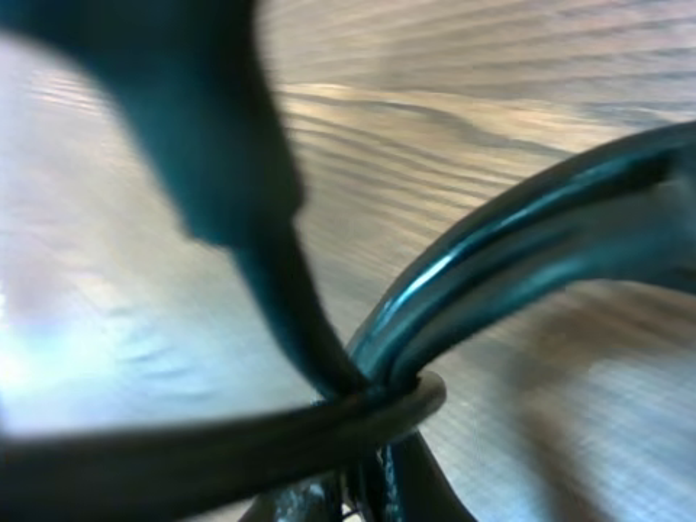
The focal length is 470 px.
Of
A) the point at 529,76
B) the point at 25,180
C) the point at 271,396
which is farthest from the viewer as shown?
the point at 25,180

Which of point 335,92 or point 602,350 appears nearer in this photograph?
point 602,350

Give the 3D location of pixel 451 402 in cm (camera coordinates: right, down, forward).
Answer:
(3.4, 4.5, 15.0)

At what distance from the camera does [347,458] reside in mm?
73

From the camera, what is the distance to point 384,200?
0.588 ft

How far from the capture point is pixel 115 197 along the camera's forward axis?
377 mm

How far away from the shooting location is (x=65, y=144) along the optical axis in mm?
490

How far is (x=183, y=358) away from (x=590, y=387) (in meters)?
0.222

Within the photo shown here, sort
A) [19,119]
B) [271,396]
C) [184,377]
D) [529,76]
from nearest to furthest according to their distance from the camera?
[529,76] < [271,396] < [184,377] < [19,119]

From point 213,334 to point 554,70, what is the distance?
0.663 feet

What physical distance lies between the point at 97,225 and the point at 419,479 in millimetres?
402

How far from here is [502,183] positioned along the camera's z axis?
14.5cm

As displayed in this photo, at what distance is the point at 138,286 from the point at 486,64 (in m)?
0.270

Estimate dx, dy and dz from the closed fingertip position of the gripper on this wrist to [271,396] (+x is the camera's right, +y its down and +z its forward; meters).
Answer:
(-0.039, 0.027, 0.119)

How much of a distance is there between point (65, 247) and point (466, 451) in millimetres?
435

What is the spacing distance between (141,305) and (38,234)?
0.954 feet

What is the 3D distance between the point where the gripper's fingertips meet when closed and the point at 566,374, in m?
0.063

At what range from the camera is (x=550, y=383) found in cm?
12.9

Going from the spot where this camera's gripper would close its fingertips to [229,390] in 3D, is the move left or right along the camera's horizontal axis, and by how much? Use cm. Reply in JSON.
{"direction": "left", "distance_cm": 6.4}

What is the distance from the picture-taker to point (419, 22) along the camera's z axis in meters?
0.177

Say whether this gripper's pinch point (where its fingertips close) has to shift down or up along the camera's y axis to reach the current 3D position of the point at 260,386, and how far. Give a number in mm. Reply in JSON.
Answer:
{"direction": "down", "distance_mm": 24}

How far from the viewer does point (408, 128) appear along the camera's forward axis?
17.5cm

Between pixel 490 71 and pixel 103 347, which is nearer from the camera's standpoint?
pixel 490 71

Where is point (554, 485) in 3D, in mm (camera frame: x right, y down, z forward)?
(57, 61, 125)

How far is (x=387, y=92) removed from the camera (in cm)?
18.4

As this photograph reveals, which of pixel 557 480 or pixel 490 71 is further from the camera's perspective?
pixel 490 71

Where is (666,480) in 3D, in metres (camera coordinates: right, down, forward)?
(0.076, 0.052, 0.107)
